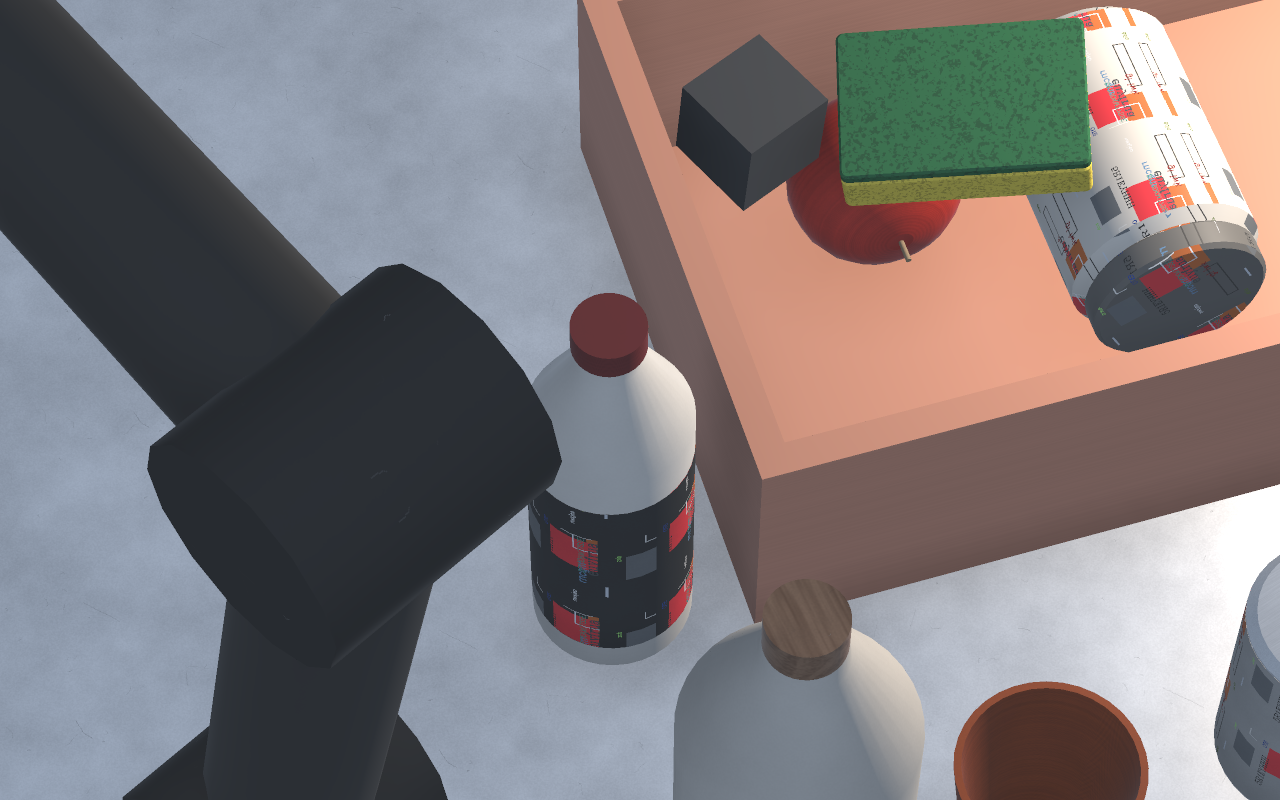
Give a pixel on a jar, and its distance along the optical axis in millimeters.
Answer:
(1150,198), 1669 millimeters

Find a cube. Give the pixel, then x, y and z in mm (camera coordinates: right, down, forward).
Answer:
[751, 122], at (47, -117, 1657)

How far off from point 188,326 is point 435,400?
0.271 feet

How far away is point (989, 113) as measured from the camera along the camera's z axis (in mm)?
1658

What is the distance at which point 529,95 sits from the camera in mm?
1808

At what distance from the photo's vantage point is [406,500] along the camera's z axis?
1083 mm

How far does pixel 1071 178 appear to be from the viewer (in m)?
1.658

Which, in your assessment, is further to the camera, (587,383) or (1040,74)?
(1040,74)

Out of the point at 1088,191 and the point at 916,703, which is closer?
the point at 916,703

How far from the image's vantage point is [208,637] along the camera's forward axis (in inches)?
65.22

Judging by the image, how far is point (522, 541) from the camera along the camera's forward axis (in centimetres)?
168.1

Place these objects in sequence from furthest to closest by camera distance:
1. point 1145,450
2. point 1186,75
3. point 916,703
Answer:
point 1186,75, point 1145,450, point 916,703

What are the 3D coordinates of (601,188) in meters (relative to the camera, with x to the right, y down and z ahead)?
(-0.017, -0.095, 1.763)

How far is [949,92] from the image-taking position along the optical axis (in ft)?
5.459

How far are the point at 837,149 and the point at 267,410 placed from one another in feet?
2.143

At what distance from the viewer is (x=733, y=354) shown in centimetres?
158.9

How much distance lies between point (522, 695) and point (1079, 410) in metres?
0.262

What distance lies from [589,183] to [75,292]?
2.112 feet

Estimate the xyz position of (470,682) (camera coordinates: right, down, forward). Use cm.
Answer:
(-7.1, 11.8, 164.5)
